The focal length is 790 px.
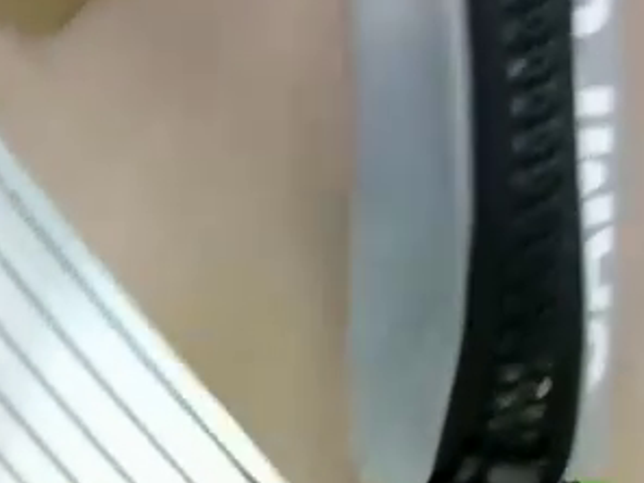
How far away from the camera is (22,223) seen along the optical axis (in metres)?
0.426

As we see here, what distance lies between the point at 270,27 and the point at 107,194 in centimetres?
8.1

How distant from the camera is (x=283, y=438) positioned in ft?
0.901

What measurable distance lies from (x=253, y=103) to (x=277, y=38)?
0.076ft

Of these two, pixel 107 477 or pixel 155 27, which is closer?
pixel 155 27

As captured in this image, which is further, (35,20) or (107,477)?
(107,477)

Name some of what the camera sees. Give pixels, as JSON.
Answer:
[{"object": "grey pouch", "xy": [429, 205]}]

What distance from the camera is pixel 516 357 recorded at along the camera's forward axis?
0.168m

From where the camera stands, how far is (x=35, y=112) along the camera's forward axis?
0.885ft

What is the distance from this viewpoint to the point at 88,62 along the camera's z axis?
265 mm

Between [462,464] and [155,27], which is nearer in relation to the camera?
[462,464]

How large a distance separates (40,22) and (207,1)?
5.7 cm

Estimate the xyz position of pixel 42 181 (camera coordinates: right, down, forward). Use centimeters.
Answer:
(-10.0, -2.3, 27.3)

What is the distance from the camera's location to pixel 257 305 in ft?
0.881

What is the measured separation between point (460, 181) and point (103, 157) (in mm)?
146

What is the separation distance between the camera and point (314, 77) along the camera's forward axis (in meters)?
0.256

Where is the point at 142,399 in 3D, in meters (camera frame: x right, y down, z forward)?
(-0.101, 0.088, 0.430)

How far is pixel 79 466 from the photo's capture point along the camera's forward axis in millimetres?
440
